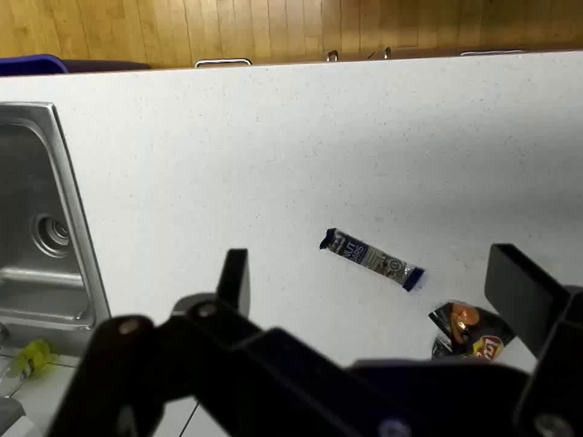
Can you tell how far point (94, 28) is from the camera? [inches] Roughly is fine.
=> Approximately 73 in.
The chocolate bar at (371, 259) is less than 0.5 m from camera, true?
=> no
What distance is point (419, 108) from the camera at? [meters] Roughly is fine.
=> 0.62 m or so.
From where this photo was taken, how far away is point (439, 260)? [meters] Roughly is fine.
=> Maybe 0.70 m.
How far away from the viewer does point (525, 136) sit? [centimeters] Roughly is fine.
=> It's about 60 cm away.
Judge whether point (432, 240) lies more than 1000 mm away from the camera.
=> no
